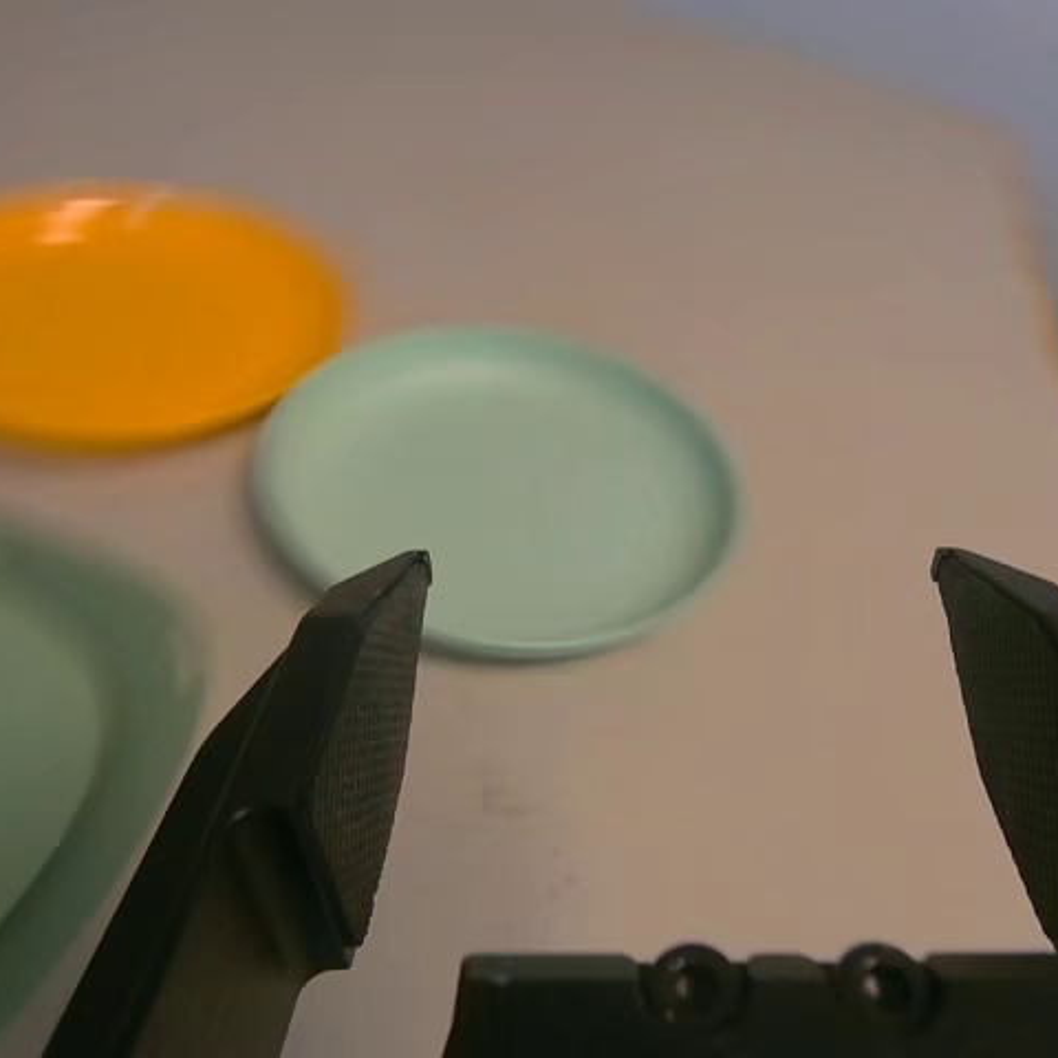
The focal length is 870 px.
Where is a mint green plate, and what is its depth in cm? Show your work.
Pixel: (567, 494)
Endpoints: (296, 389), (698, 590)
Span in pixels = sqrt((698 - 296)**2 + (590 - 389)**2) = 449 px
Actual span ~ 17.9 cm
Depth = focal length * actual span / span in pixels = 870 * 17.9 / 449 = 34.7 cm
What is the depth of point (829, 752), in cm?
30.6
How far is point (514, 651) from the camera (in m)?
0.300
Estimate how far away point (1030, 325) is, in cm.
55.1
